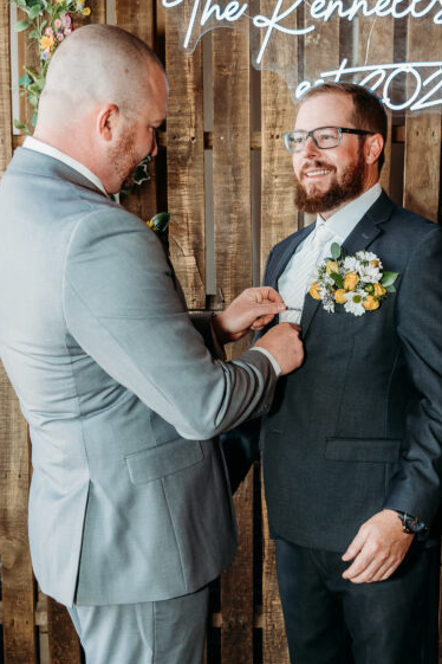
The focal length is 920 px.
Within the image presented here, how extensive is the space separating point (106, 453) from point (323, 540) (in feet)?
2.13

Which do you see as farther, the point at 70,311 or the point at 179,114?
the point at 179,114

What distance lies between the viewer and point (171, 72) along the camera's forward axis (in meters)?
2.85

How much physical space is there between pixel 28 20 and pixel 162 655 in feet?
6.32

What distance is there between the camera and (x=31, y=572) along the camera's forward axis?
2.94 metres

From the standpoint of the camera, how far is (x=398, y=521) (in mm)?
2030

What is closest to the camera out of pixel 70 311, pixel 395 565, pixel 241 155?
pixel 70 311

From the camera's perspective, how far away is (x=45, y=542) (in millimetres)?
1958

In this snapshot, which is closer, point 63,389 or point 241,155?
point 63,389

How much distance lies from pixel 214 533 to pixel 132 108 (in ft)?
2.92

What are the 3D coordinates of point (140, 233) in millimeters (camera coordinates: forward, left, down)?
(1785, 153, -184)

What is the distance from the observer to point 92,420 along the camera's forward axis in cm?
185

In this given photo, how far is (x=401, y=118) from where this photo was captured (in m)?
2.84

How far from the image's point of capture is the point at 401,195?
3.01 m

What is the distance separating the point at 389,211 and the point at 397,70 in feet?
2.32

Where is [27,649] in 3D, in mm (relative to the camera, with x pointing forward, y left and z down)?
(2974, 641, 1046)

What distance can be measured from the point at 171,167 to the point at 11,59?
594 millimetres

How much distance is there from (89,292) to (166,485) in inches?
17.0

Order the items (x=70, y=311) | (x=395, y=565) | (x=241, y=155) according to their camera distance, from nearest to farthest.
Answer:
1. (x=70, y=311)
2. (x=395, y=565)
3. (x=241, y=155)

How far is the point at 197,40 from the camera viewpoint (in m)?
2.84

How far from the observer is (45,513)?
1.97 meters

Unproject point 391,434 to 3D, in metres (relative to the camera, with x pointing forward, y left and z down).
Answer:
(2.15, -0.40, 0.24)

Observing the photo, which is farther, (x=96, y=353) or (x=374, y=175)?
(x=374, y=175)
